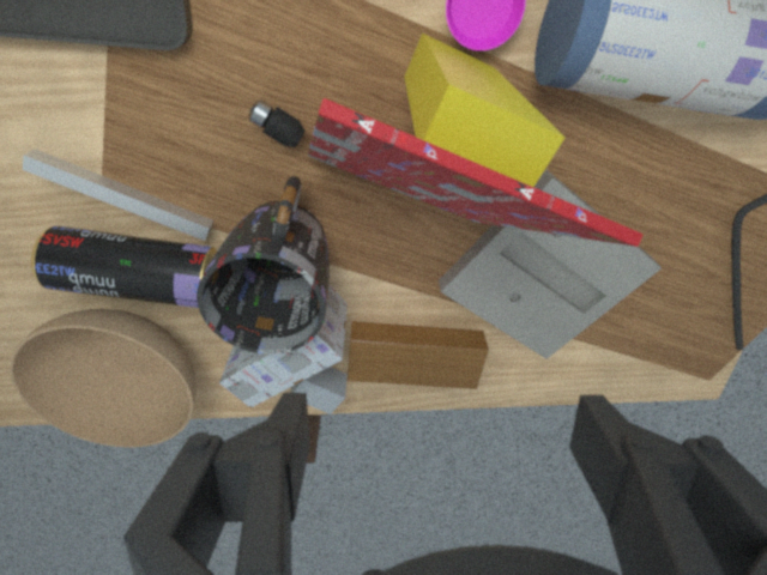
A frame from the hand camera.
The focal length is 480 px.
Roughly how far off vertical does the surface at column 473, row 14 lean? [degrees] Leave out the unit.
90
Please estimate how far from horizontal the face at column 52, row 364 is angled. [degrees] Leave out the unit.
57
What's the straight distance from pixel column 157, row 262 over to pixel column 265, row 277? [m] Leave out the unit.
0.087
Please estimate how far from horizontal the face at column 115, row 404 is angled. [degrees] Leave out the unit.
53
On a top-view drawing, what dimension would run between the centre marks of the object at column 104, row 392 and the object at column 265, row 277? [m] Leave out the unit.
0.205
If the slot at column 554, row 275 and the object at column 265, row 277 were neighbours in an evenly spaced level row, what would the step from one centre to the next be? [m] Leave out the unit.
0.236
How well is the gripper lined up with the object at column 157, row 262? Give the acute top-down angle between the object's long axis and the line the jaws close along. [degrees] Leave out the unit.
9
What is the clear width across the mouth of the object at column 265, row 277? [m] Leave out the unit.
0.081
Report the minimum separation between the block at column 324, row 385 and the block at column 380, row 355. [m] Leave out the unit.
0.017
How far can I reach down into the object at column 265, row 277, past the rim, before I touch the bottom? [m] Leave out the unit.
0.096
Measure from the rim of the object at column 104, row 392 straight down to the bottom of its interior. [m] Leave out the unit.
0.061
